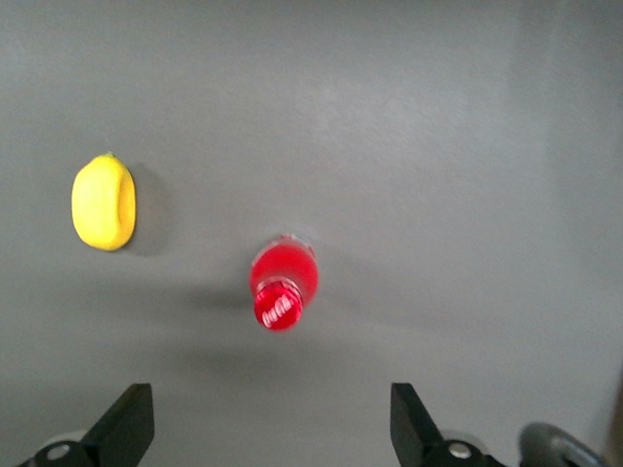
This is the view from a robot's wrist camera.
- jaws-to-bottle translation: 0.008m to the right, 0.021m up, 0.068m forward.
